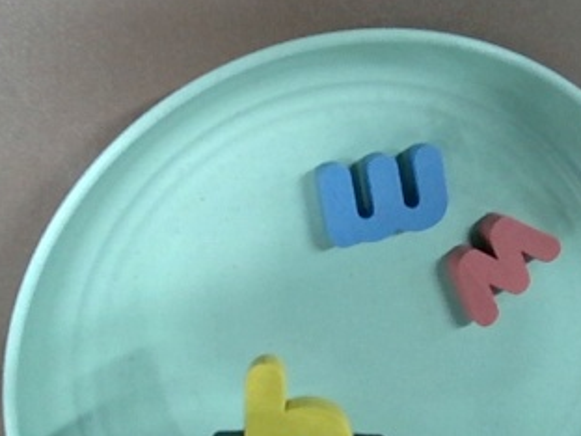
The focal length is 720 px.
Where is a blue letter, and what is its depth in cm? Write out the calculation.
Location: (378, 194)
Opposite edges: (316, 209), (446, 182)
Span in pixels = √((446 − 316)² + (209 − 182)²) = 133 px
Actual span ≈ 3.9 cm
Depth = focal length × actual span / span in pixels = 720 × 3.9 / 133 = 21.1 cm
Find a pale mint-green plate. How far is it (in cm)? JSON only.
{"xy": [112, 291], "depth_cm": 20.3}
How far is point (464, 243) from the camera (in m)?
0.225
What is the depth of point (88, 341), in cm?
20.3
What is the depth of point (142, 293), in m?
0.207
